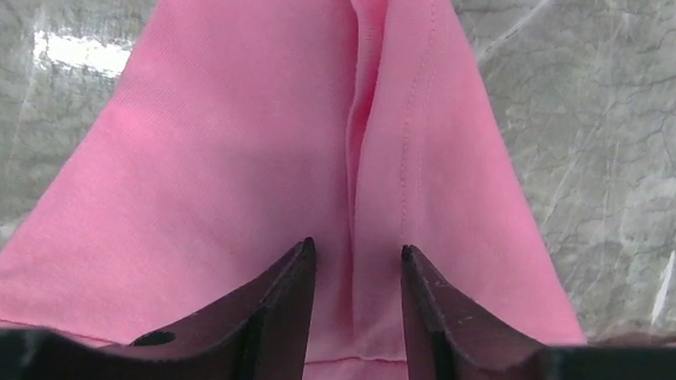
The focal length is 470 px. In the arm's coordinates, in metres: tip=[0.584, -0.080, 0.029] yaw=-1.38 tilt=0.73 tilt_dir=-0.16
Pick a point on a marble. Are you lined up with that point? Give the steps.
Marble: pixel (611, 19)
Where the gripper would land if it went straight down: (352, 247)
Gap right in the image ≈ 0.091 m
Gap up in the image ≈ 0.076 m
Image right, in the arm's axes = (cos(yaw), sin(yaw)) = (cos(-1.38), sin(-1.38)) = (0.190, -0.982)
Image up, in the arm's axes = (-sin(yaw), cos(yaw)) = (0.982, 0.190)
Move = gap right × image right + gap up × image up = 0.091 × (0.190, -0.982) + 0.076 × (0.982, 0.190) = (0.092, -0.075) m
New position = tip + move = (0.584, -0.080) + (0.092, -0.075) = (0.676, -0.155) m
Length of the move = √(0.092² + (-0.075)²) = 0.119 m
Lined up (within 0.02 m)? 0.119 ≥ 0.02, so no
